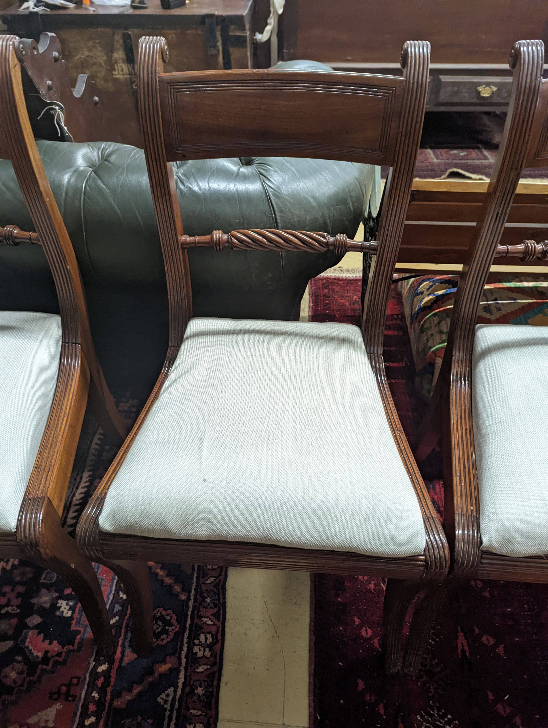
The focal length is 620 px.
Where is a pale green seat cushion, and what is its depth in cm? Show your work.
Location: (269, 447)
Edge pixels: (138, 434), (400, 458)
Size in the image = √((400 - 138)² + (458 - 434)²) = 263 px
Real size ≈ 37.6 cm
Depth = focal length × real size / size in the image = 620 × 37.6 / 263 = 88.6 cm
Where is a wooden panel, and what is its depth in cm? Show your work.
Location: (281, 116)
Edge pixels: (163, 113), (399, 118)
Size in the image = √((399 - 163)² + (118 - 113)²) = 236 px
Real size ≈ 35.6 cm
Depth = focal length × real size / size in the image = 620 × 35.6 / 236 = 93.5 cm
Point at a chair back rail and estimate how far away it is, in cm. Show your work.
Location: (281, 133)
Edge pixels: (145, 140), (416, 146)
Size in the image = √((416 - 145)² + (146 - 140)²) = 271 px
Real size ≈ 41.1 cm
Depth = focal length × real size / size in the image = 620 × 41.1 / 271 = 94.0 cm
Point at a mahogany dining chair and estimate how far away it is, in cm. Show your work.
Location: (273, 386)
Edge pixels: (268, 566), (281, 72)
Size in the image = √((281 - 268)² + (566 - 72)²) = 494 px
Real size ≈ 73.3 cm
Depth = focal length × real size / size in the image = 620 × 73.3 / 494 = 92.0 cm
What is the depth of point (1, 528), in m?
0.872
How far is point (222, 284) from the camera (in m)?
1.199
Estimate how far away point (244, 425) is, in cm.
91.5
